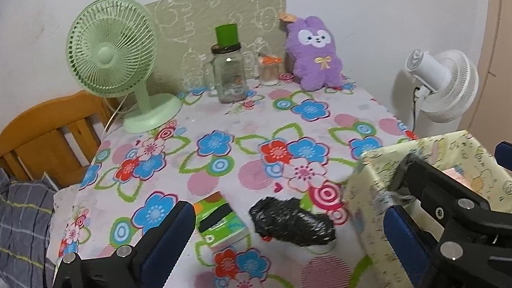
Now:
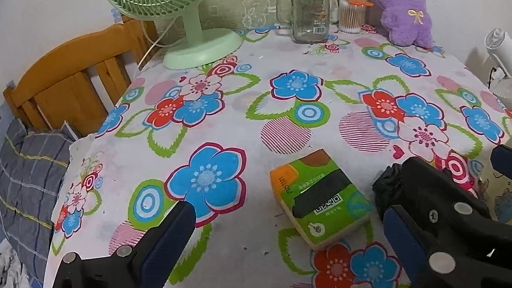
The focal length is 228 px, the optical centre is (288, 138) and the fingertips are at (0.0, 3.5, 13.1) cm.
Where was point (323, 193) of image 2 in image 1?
[215, 218]
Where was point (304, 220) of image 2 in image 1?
[203, 234]
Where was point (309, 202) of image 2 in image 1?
[207, 223]
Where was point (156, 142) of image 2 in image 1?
[123, 192]
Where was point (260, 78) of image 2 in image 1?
[190, 140]
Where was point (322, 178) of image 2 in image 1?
[215, 209]
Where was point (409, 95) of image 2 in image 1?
[301, 139]
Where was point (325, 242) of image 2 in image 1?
[215, 246]
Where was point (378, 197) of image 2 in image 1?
[252, 219]
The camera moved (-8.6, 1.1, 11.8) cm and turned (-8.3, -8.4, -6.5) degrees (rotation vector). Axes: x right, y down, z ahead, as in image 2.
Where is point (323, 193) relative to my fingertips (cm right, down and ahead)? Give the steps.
In image 1: (215, 218)
Lens distortion: too large to triangulate
Depth by eye: about 16.6 cm
Right of the camera: about 2.6 cm
Down from the camera: about 4.2 cm
From the fingertips = (right, down, depth) - fingertips = (2.6, 4.2, 16.6) - (0.0, 3.5, 13.1) = (2.6, 0.7, 3.5) cm
If I closed now, would that point be between the fingertips? no
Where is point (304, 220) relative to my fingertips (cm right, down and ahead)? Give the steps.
In image 1: (203, 234)
Lens distortion: too large to triangulate
Depth by eye: about 15.1 cm
Right of the camera: about 1.2 cm
Down from the camera: about 5.7 cm
From the fingertips = (right, down, depth) - fingertips = (1.2, 5.7, 15.1) - (0.0, 3.5, 13.1) = (1.2, 2.2, 2.0) cm
If I closed now, would that point be between the fingertips? no
